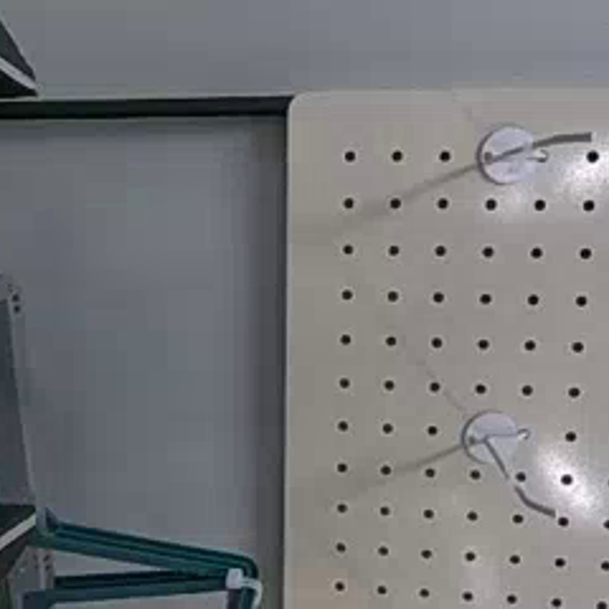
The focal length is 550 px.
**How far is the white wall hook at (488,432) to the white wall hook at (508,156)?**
17.2 centimetres

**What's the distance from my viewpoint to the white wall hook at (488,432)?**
35.2 centimetres

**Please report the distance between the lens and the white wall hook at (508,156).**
32.7 centimetres

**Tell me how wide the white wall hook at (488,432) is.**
3.4 centimetres

